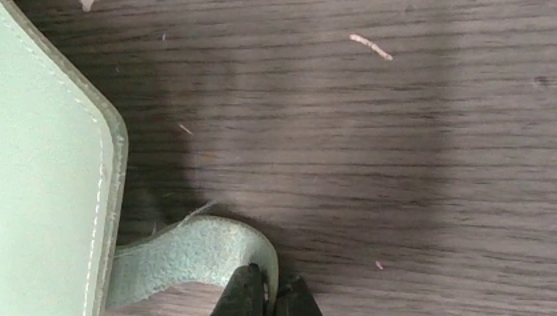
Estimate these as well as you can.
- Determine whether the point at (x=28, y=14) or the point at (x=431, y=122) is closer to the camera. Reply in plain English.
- The point at (x=431, y=122) is closest.
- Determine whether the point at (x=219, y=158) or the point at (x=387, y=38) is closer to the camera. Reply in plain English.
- The point at (x=387, y=38) is closest.
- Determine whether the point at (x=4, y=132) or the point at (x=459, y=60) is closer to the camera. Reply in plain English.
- The point at (x=459, y=60) is closest.
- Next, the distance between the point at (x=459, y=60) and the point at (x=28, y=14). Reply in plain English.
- Approximately 10.2cm.
